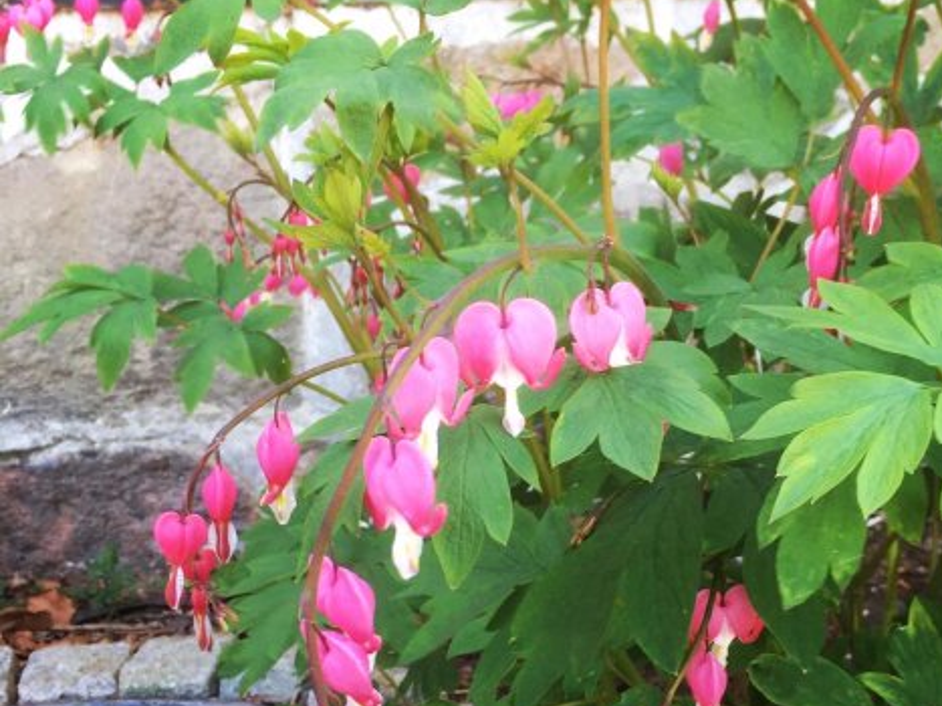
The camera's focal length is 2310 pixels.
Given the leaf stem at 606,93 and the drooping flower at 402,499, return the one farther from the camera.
Probably the leaf stem.
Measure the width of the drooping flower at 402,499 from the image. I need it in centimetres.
My estimate is 2.1 centimetres.
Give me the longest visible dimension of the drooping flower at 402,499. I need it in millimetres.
Probably 44 millimetres.
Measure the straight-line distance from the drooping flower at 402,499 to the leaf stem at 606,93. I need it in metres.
Close to 0.285 metres.
